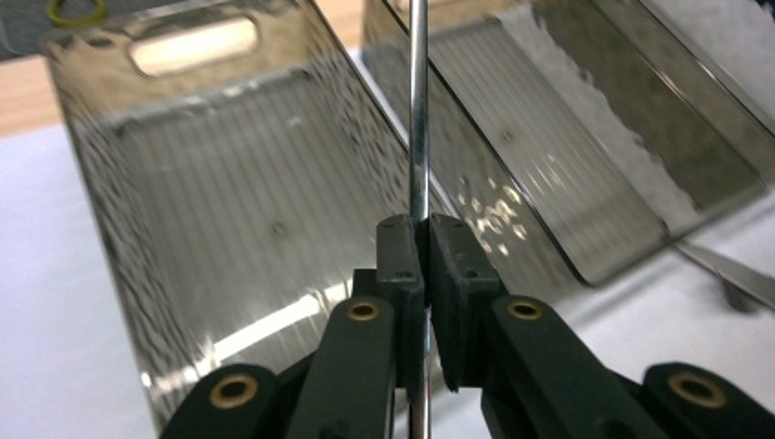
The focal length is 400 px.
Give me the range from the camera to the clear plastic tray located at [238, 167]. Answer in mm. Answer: 284 millimeters
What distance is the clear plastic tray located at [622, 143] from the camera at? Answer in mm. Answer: 316 millimeters
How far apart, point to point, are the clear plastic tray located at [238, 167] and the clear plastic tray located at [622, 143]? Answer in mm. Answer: 299 millimeters
